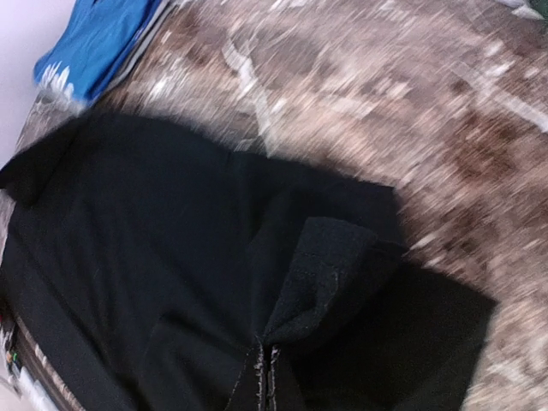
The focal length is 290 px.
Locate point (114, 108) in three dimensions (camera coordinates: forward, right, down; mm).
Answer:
(343, -204, -131)

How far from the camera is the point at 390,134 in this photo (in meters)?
0.218

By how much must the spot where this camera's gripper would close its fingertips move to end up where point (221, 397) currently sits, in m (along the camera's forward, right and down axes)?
(0.129, -0.041, 0.119)

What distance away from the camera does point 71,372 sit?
299 mm

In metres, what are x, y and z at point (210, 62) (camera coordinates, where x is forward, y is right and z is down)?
(0.296, -0.062, -0.160)

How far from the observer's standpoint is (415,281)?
19.5cm

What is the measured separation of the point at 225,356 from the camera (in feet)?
0.754

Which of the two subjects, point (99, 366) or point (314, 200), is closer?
point (314, 200)

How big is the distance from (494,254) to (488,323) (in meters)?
0.053

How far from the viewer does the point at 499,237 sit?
0.175m

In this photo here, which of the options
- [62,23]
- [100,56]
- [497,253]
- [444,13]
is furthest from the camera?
[62,23]

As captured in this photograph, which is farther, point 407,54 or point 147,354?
point 147,354

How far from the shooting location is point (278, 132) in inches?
9.93

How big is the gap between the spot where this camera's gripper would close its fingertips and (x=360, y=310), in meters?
0.136

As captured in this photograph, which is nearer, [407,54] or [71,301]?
[407,54]

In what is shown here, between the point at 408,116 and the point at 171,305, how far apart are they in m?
0.270

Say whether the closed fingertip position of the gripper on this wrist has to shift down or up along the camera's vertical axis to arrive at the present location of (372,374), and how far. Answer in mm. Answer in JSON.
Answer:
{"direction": "down", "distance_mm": 77}

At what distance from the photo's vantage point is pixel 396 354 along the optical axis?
0.187 meters

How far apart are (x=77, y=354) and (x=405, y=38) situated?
20.66 inches

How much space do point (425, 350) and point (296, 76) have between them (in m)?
0.258

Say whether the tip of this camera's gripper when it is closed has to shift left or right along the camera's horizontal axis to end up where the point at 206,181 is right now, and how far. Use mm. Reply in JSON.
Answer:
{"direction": "left", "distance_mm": 56}

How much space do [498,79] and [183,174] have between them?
31.4 cm

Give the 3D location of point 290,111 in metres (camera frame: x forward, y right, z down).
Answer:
(0.252, 0.022, -0.084)

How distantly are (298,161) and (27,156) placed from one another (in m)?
0.391

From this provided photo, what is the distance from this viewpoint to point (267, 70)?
0.877 ft

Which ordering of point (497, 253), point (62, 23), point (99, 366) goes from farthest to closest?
point (62, 23), point (99, 366), point (497, 253)

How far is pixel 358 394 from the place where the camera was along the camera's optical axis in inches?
7.44
